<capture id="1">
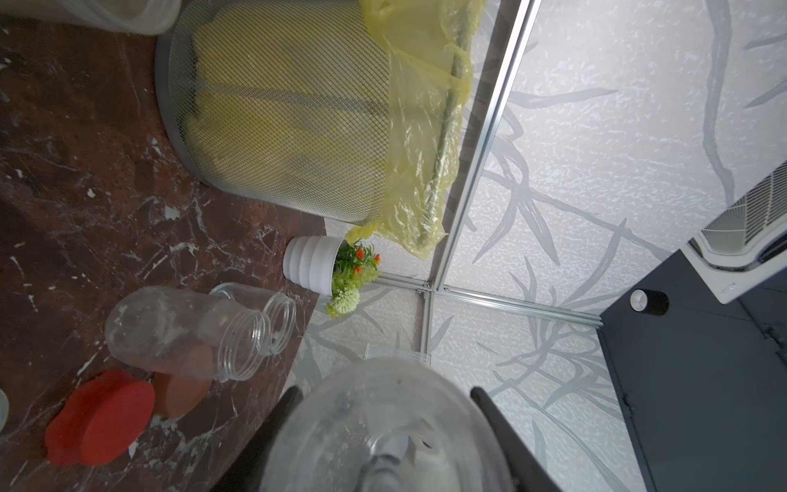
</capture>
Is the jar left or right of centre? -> left
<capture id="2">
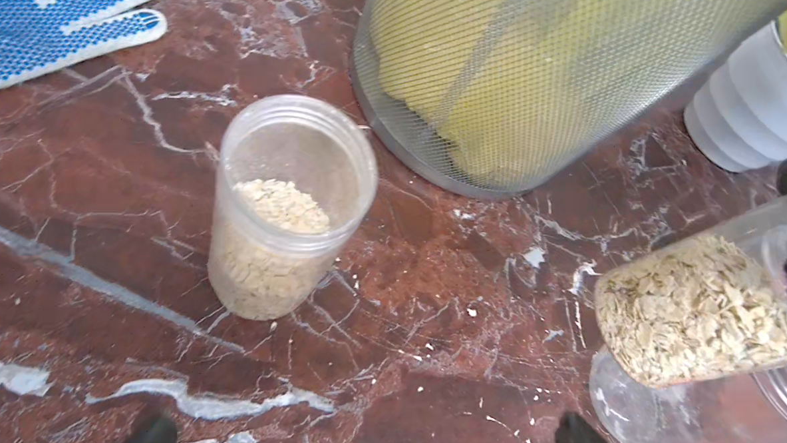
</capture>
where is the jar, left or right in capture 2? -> right
